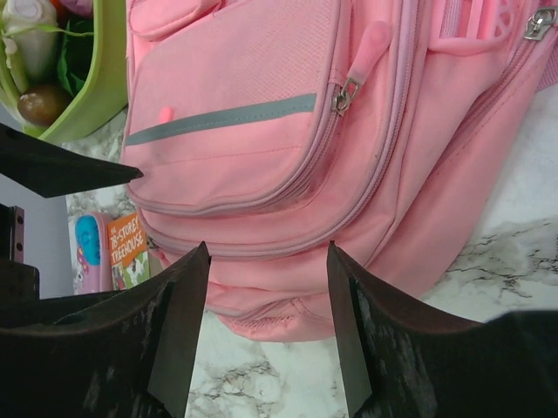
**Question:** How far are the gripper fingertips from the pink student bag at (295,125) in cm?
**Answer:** Estimated at 7.3cm.

